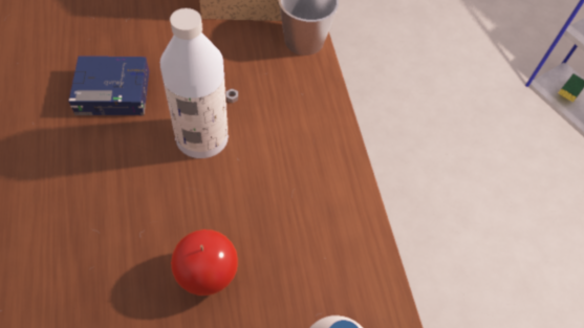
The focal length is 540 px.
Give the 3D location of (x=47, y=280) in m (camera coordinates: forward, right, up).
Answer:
(0.595, -0.269, -0.128)

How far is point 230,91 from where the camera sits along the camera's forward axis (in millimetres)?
746

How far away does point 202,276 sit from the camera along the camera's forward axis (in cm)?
54.9

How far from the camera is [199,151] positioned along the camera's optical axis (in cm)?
68.0

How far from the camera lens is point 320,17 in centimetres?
80.7

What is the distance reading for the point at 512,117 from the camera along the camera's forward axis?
6.136 feet

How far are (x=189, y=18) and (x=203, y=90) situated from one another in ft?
0.26

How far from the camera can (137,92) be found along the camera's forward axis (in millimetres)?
707

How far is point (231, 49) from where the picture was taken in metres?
0.80

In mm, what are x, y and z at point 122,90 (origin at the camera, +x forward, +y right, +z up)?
(707, -219, 94)

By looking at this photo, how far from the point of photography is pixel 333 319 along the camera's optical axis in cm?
48.1
